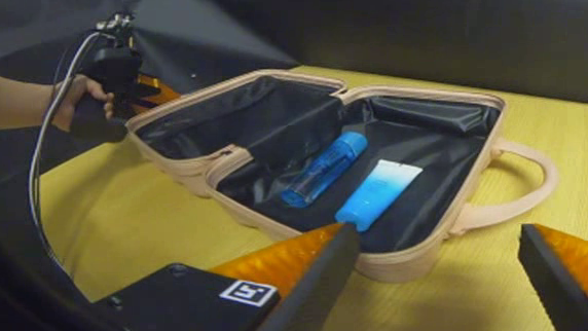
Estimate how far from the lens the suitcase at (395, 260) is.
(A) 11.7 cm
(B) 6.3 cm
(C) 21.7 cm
C
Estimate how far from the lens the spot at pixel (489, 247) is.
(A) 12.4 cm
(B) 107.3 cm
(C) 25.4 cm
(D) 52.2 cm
C
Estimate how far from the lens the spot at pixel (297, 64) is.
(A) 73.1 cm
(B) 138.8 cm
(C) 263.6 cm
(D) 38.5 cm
A
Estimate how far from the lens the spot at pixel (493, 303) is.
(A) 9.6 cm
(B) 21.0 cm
B
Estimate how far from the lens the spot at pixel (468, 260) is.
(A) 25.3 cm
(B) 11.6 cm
A
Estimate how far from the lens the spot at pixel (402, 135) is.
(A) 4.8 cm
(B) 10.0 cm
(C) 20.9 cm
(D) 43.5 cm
D
